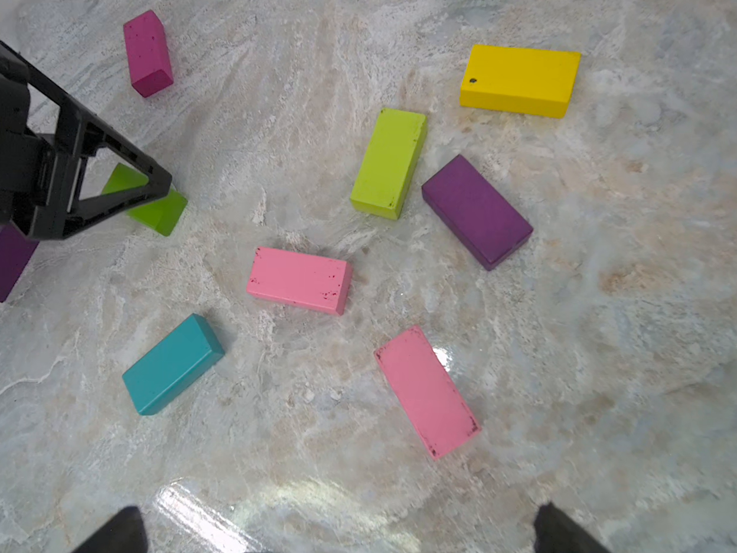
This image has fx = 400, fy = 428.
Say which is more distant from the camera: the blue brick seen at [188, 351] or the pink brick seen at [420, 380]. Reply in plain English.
Of the blue brick seen at [188, 351] and the pink brick seen at [420, 380], the more remote from the camera is the blue brick.
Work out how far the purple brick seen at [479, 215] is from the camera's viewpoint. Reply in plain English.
The purple brick seen at [479, 215] lies at roughly 22.0 cm from the camera.
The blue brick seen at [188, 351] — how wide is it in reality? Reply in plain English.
The blue brick seen at [188, 351] has a width of 3.2 cm.
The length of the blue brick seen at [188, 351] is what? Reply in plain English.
The span of the blue brick seen at [188, 351] along its longest direction is 6.3 cm.
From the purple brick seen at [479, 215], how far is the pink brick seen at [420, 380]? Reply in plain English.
Between the purple brick seen at [479, 215] and the pink brick seen at [420, 380], the distance is 9.1 cm.
